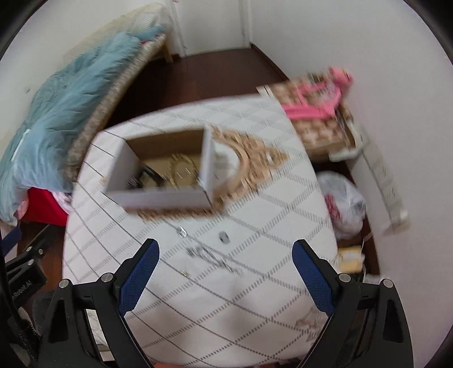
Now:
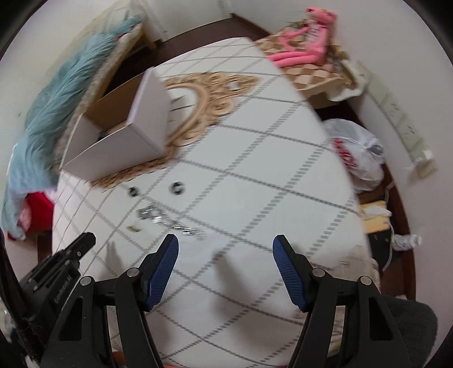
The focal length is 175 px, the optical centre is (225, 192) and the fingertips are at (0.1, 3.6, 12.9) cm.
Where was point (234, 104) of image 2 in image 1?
[268, 175]
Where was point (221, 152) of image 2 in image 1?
[257, 215]
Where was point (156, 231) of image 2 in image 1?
[202, 266]
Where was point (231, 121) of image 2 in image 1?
[266, 192]
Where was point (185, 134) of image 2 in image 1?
[231, 194]
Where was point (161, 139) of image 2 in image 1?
[211, 194]
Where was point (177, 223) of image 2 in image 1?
[222, 263]
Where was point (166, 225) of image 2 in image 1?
[212, 263]
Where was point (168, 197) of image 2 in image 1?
[216, 243]
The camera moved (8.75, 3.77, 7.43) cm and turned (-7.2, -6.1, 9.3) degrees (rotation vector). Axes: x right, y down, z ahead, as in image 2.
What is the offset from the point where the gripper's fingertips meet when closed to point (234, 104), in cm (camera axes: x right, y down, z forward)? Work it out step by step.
Same point in image 1: (268, 175)
Lens distortion: small
Without the rotation = (268, 175) rotated by (7.2, 6.1, -9.3) degrees = (284, 143)
Disparity in x = 284 - 234 = 50 px
Pixels from centre = 284 - 225 = 59 px
Depth = (focal length × move right - pixels from centre × move ahead) / disparity = (175 × 8.75 - 59 × 7.43) / 50 = (1531.25 - 438.37) / 50 = 1092.88 / 50 = 21.9 cm
Right of the camera ≈ 1.2 cm
Down from the camera ≈ -12.1 cm
Offset = (right, down, depth) - fingertips = (1.2, -12.1, 21.9) - (0.1, 3.6, 12.9) = (1.1, -15.7, 9.0) cm
If I closed now, would that point be between the fingertips? no
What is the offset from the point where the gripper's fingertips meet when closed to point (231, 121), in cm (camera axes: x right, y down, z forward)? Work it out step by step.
Same point in image 1: (266, 192)
Lens distortion: small
Without the rotation = (266, 192) rotated by (7.2, 6.1, -9.3) degrees = (284, 161)
Disparity in x = 284 - 231 = 53 px
Pixels from centre = 284 - 225 = 59 px
Depth = (focal length × move right - pixels from centre × move ahead) / disparity = (175 × 8.75 - 59 × 7.43) / 53 = (1531.25 - 438.37) / 53 = 1092.88 / 53 = 20.6 cm
Right of the camera ≈ 0.7 cm
Down from the camera ≈ -8.9 cm
Offset = (right, down, depth) - fingertips = (0.7, -8.9, 20.6) - (0.1, 3.6, 12.9) = (0.6, -12.5, 7.7) cm
If I closed now, would that point be between the fingertips? no
